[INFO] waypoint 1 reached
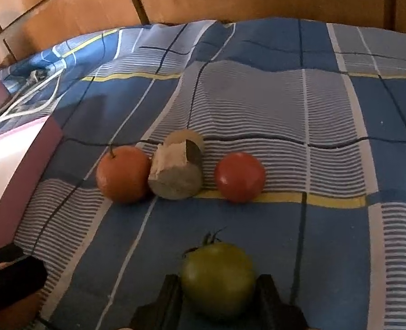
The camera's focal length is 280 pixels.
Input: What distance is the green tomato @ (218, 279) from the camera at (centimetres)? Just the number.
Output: 10.2
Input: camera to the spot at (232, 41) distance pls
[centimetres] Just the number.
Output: 31.9
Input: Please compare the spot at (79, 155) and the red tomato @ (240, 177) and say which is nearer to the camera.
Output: red tomato @ (240, 177)
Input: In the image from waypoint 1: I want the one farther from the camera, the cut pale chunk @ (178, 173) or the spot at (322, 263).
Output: cut pale chunk @ (178, 173)
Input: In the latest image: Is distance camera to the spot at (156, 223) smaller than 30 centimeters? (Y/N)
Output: Y.
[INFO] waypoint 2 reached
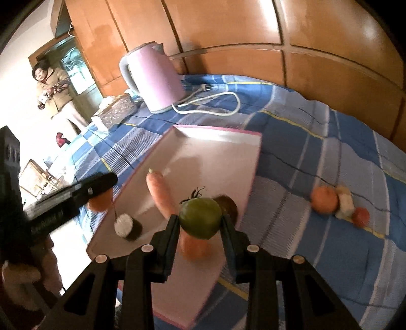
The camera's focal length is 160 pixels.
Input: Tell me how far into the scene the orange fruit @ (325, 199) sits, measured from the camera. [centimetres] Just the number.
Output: 14.9
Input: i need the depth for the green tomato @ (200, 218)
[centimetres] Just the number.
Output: 10.7
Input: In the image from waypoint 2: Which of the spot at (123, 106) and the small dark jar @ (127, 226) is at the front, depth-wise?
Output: small dark jar @ (127, 226)
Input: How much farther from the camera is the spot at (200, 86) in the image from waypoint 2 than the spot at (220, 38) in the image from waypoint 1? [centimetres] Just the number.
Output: 16.6
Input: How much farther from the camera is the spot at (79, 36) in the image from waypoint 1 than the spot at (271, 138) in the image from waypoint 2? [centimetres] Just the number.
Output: 19.2
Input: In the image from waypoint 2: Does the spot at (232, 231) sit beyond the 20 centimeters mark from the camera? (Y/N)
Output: N.
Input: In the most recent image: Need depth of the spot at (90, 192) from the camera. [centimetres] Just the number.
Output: 12.3
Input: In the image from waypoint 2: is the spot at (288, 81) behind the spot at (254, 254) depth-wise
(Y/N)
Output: Y.
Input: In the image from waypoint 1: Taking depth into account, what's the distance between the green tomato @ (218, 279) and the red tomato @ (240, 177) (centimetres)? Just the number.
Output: 6.4
